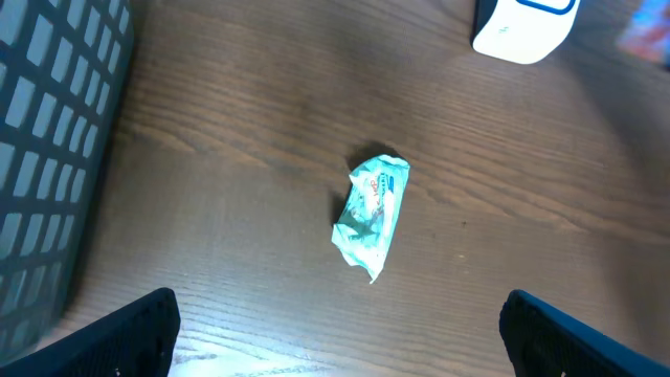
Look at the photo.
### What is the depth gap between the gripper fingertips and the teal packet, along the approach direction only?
7.8 inches

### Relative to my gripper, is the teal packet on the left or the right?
right

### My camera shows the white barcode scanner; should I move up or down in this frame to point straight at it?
up

